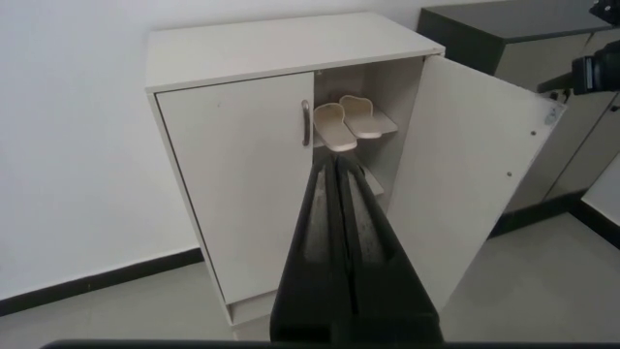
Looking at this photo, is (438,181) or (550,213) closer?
(438,181)

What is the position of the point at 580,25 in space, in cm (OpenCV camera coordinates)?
(66.7, -37.6, 77.6)

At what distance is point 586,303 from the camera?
1.178m

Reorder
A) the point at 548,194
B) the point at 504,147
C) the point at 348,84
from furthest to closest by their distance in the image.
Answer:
the point at 548,194, the point at 348,84, the point at 504,147

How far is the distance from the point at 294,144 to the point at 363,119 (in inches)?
10.45

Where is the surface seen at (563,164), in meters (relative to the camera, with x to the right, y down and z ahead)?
(0.921, -0.052, 1.142)

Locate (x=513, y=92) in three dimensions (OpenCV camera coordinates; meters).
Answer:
(0.340, -0.143, 0.525)

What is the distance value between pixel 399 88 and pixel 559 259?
1104 mm

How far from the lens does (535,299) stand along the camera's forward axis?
1.181 metres

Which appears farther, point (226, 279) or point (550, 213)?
point (550, 213)

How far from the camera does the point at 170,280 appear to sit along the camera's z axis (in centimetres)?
115.1

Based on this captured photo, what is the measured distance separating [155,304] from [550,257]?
155.0cm

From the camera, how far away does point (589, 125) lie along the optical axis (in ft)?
3.382

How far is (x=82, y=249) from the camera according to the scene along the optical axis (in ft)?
3.313

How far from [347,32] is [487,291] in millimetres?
1077

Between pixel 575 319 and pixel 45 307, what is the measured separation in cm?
186.1

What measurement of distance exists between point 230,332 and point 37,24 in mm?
953

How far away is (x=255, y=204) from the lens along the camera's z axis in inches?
27.83

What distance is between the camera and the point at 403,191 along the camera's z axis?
0.896 meters

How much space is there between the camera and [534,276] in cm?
124.2

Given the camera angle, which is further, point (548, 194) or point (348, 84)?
point (548, 194)

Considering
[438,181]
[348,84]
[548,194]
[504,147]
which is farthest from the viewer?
[548,194]

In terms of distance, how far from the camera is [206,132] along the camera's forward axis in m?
0.551
